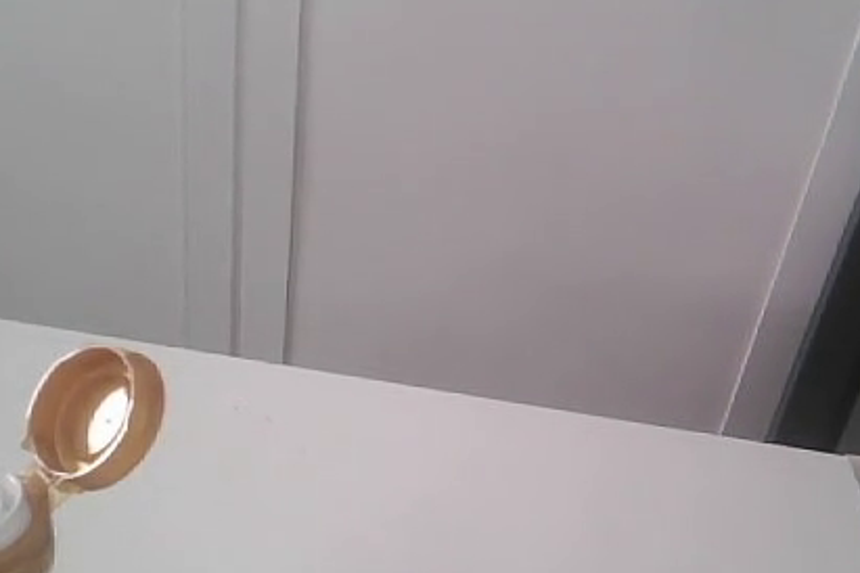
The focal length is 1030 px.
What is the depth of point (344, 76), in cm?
103.1
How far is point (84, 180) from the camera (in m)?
1.127
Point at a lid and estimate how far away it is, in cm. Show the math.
Position in the image: (97, 410)
Edges: (85, 491), (103, 348)
Apparent size = sqrt((103 - 85)**2 + (491 - 348)**2) = 144 px
True size ~ 4.1 cm
Depth = focal length * true size / apparent size = 1030 * 4.1 / 144 = 29.3 cm
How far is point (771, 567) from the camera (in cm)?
63.9
